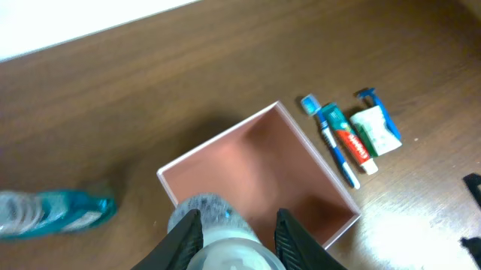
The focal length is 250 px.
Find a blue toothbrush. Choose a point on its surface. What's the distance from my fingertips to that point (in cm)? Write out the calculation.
Where the fingertips would meet: at (238, 221), depth: about 9.5 cm
Blue toothbrush: at (310, 103), depth: about 46.0 cm
Forward = object depth - fingertip depth = 46.0 - 9.5 = 36.5 cm
Right of the fingertips: about 13.1 cm
Down from the fingertips: about -9.4 cm
Distance = sqrt(forward^2 + right^2 + down^2) = sqrt(36.5^2 + 13.1^2 + (-9.4)^2) = 39.9 cm
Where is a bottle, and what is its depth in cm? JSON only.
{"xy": [58, 211], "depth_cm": 22.8}
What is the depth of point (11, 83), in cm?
39.7
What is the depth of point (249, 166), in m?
0.411
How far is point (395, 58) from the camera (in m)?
0.553
